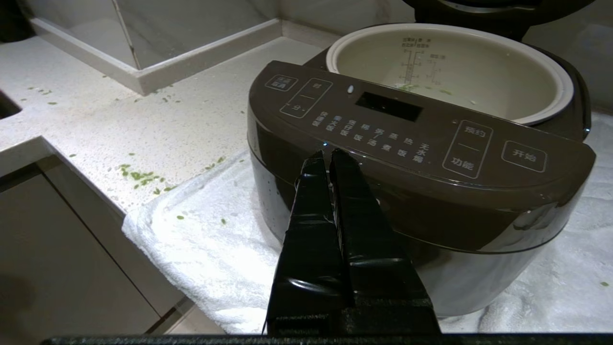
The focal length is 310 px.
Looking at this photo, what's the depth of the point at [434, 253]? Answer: 7.2 inches
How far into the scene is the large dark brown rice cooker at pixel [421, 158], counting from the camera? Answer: 6.9 inches
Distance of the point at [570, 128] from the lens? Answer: 9.6 inches
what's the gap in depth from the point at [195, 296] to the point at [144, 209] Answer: 2.8 inches
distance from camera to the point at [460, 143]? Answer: 7.1 inches
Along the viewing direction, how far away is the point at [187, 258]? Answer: 13.5 inches
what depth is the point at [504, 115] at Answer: 15.2 inches
